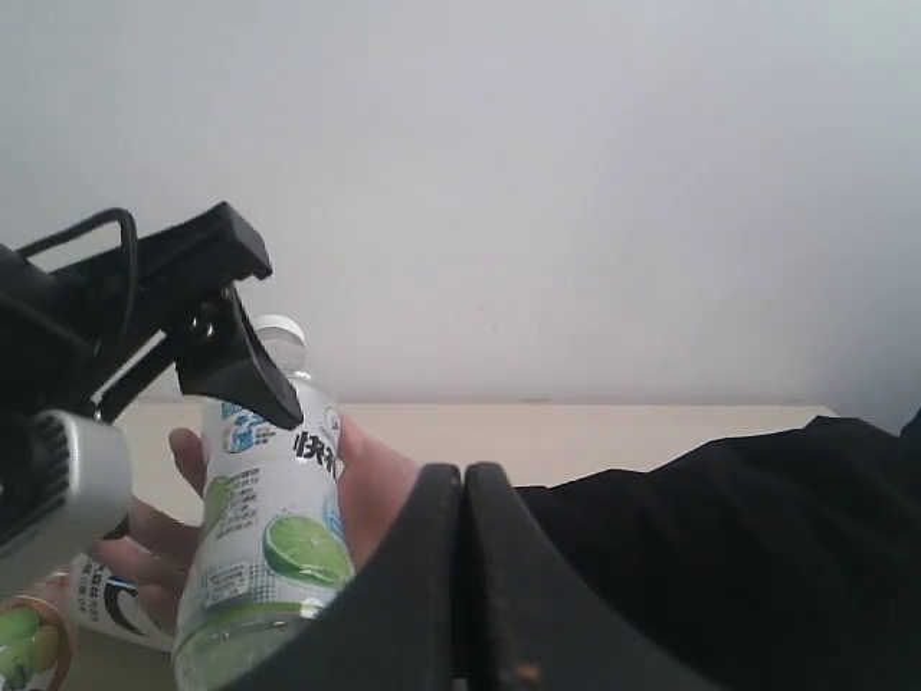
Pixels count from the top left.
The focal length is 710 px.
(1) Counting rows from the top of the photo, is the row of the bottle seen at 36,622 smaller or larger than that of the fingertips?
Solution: larger
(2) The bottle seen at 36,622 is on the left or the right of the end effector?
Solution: left
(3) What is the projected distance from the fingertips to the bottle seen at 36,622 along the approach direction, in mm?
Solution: 171mm
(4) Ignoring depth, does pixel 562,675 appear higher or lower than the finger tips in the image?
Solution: lower
